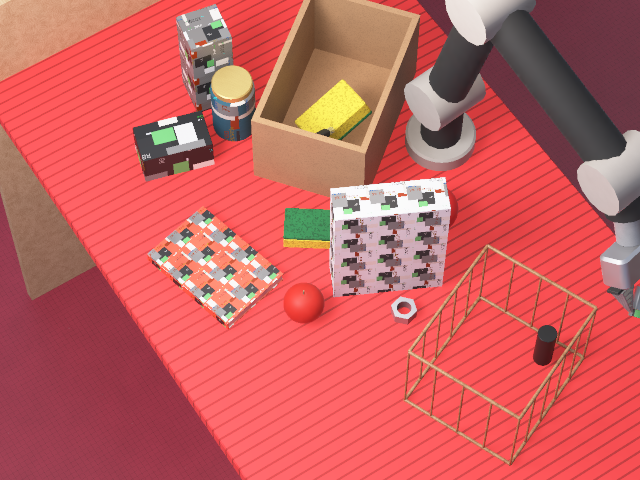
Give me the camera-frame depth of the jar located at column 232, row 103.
3.27 m, roughly.
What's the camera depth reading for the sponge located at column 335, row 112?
The sponge located at column 335, row 112 sits about 3.31 m away.
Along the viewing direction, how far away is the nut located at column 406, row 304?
Estimated at 3.20 m.
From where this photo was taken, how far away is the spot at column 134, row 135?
Estimated at 3.31 m.
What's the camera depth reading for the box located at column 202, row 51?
Depth: 3.25 m.
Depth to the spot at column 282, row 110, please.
Somewhere near 3.36 m.
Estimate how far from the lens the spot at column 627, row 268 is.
3.00 m, roughly.
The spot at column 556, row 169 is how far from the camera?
3.34 m or so.
